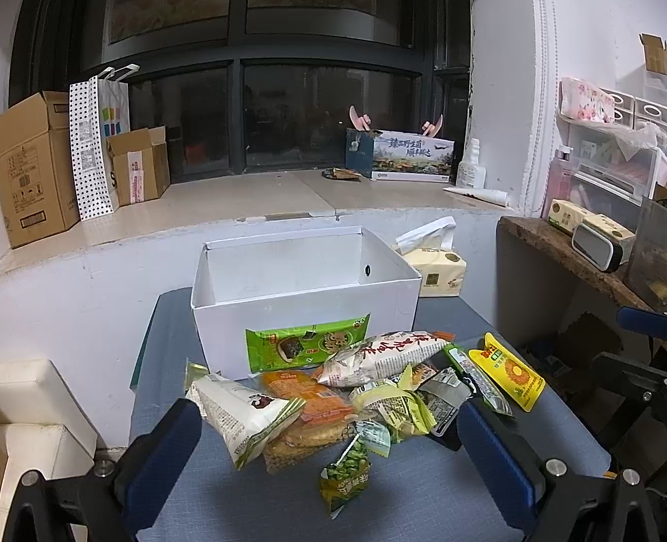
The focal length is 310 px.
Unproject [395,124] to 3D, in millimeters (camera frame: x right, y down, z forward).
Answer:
(243, -591, 1132)

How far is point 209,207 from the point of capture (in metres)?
0.654

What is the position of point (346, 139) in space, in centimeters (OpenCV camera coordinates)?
(4.7, -49.6, 109.9)

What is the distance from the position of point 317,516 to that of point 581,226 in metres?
0.768

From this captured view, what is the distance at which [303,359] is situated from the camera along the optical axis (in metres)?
0.378

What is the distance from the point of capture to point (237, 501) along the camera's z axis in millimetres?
230

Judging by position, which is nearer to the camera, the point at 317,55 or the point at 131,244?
the point at 131,244

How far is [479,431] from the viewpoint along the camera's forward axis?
0.279 ft

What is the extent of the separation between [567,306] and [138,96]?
1908 mm

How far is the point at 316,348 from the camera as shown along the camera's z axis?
373mm

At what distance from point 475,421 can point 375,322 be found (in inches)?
12.55

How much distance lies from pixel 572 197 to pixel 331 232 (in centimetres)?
78.5

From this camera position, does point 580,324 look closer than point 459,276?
No

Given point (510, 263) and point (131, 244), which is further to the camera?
point (510, 263)

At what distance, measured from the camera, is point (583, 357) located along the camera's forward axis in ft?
3.310

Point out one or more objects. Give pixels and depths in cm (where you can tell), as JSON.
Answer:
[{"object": "small green pea packet", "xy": [345, 477], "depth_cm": 23.4}, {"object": "orange cracker packet", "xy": [310, 398]}, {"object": "yellow sunflower-printed pouch", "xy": [507, 378], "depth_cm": 36.6}, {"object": "flat green seaweed packet", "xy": [307, 347], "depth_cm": 36.8}, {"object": "open white cardboard box", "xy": [305, 284]}, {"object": "white-and-green pouch", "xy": [246, 416], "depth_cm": 21.9}]

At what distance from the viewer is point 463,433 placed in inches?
3.76

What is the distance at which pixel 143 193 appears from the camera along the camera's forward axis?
0.746 m
